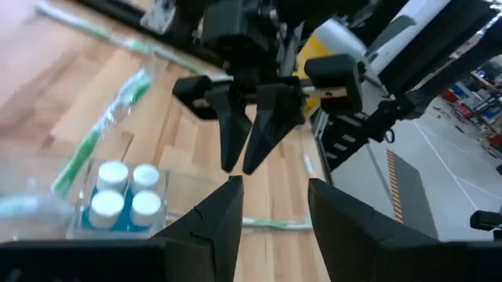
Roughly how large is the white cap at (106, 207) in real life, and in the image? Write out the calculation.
Actual span ≈ 2.9 cm
Endpoints: (102, 227), (110, 190)
Span in the image = √((110 - 102)² + (227 - 190)²) = 38 px
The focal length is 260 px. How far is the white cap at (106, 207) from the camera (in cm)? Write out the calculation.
Depth = focal length · actual span / span in the image = 260 · 2.9 / 38 = 19.8 cm
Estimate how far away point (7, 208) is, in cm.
23.8
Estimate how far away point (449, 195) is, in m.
2.900
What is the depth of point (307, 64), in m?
0.206
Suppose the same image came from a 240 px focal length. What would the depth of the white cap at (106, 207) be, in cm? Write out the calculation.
Depth = focal length · actual span / span in the image = 240 · 2.9 / 38 = 18.3 cm
